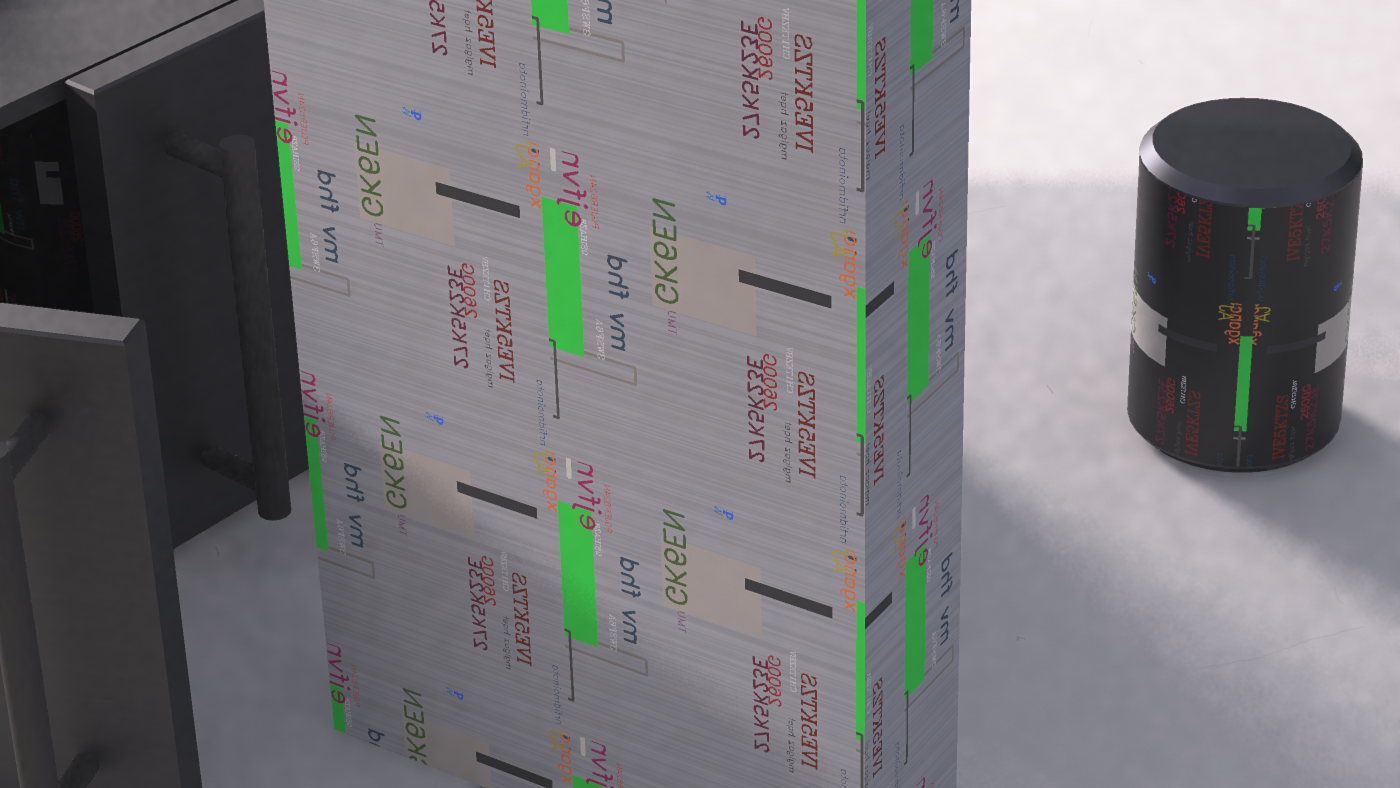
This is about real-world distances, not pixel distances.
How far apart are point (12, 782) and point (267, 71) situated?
0.246 m

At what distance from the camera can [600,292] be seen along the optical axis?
0.935 m

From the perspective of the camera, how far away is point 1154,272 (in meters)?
1.173

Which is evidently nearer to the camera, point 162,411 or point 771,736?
point 771,736

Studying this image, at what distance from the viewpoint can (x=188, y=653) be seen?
112.0 cm

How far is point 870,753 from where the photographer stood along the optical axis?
96.4 cm

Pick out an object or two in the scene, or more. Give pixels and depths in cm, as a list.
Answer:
- can [1242,283]: 115.3 cm

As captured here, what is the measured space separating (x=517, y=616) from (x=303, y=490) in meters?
0.208

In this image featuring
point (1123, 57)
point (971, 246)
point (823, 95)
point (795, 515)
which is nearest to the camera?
point (823, 95)

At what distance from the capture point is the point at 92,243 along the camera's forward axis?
1.105m

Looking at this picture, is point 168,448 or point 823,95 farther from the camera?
point 168,448

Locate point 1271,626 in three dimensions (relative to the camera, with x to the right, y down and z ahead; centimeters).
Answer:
(18.3, 7.4, 111.9)

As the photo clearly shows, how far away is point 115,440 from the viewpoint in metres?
0.958

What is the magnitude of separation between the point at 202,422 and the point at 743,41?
13.83 inches

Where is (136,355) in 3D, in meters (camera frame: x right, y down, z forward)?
(-0.153, -0.010, 0.949)

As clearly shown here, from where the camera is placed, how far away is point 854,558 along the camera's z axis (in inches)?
36.58

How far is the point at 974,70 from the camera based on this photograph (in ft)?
4.806

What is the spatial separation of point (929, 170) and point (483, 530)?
0.615ft
